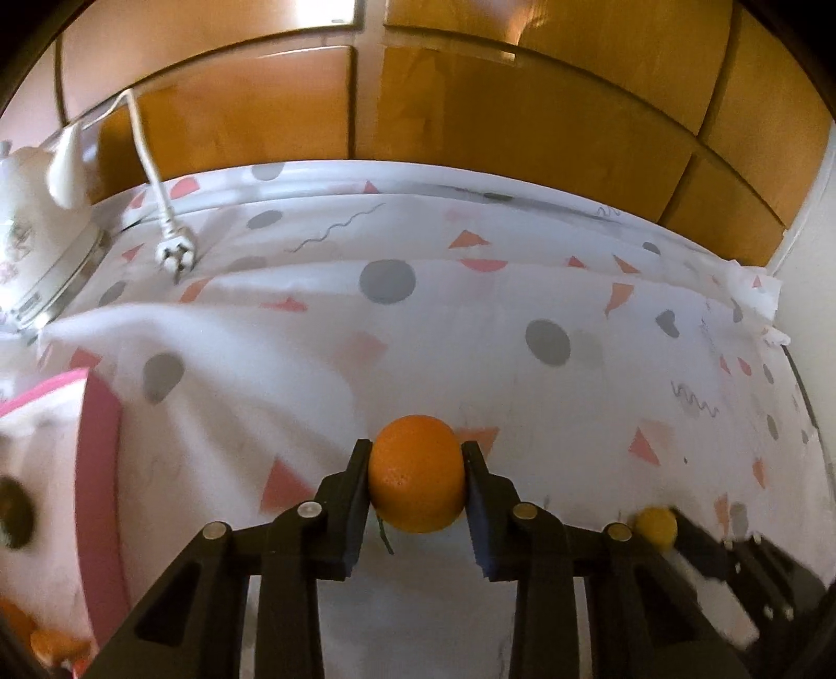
Q: The arm sets a ruler down so it separates the small yellow fruit located at (654,522) from the orange round fruit located at (416,465). Which side of the ruler is the orange round fruit located at (416,465) on in the image, right or left?
A: left
Q: Suppose the small yellow fruit located at (654,522) leans over sideways onto the orange round fruit located at (416,465). Which side of the small yellow fruit located at (654,522) should be propped, right or left, camera's view?
A: left
